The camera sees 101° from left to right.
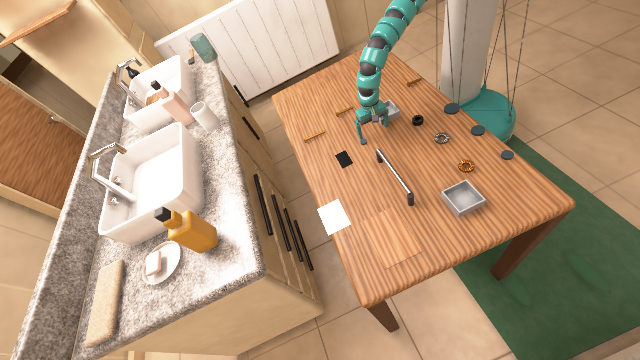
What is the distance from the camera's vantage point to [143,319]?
2.822 ft

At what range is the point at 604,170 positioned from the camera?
1.521 m

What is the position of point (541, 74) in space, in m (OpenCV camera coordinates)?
(1.688, -0.804, 2.023)

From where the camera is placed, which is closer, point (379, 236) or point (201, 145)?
point (379, 236)

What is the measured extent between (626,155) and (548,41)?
119.8cm

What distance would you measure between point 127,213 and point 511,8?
11.523 feet

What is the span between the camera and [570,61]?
200.8 cm

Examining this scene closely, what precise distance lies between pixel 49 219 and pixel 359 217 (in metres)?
1.926

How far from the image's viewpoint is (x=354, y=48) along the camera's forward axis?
2.992 meters

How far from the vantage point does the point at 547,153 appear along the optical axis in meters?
1.675

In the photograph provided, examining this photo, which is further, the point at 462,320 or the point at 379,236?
the point at 462,320

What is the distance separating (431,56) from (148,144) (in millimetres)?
2471

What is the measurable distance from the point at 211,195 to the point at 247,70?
6.278ft

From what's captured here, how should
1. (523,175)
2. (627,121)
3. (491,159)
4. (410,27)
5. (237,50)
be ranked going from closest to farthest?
(523,175) → (491,159) → (627,121) → (237,50) → (410,27)

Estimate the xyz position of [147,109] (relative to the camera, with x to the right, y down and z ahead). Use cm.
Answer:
(-92.5, -37.8, 142.3)

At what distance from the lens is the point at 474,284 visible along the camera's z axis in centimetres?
139.6

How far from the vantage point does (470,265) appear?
4.758ft

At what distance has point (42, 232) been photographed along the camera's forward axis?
5.101ft

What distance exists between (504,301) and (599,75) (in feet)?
5.869

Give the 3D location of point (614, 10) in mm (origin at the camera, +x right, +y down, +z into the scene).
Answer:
(2389, -1375, 2153)

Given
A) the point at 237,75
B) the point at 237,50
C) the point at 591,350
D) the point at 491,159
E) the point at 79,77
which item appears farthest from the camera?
the point at 237,75

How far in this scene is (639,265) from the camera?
4.070ft

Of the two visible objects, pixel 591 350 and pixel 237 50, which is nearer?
pixel 591 350
